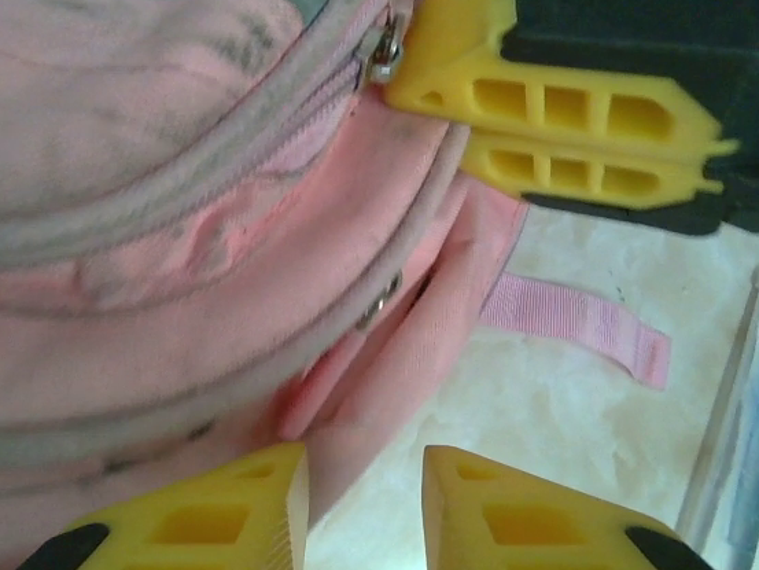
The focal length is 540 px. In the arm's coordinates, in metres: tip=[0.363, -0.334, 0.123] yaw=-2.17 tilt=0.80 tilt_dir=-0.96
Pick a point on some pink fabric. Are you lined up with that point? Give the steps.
Pink fabric: at (527, 305)
Going straight down, the gripper lands at: (261, 452)
Gap right in the image ≈ 0.111 m
Gap up in the image ≈ 0.061 m
Image right, in the arm's axes = (cos(yaw), sin(yaw)) = (cos(-2.17), sin(-2.17)) = (-0.564, -0.826)
Image up, in the arm's axes = (-sin(yaw), cos(yaw)) = (0.826, -0.564)
Move = gap right × image right + gap up × image up = 0.111 × (-0.564, -0.826) + 0.061 × (0.826, -0.564) = (-0.012, -0.126) m
Goal = tip + move = (0.363, -0.334) + (-0.012, -0.126) = (0.351, -0.460) m
Distance to move = √((-0.012)² + (-0.126)²) = 0.127 m
Lined up (within 0.02 m)? 0.127 ≥ 0.02, so no
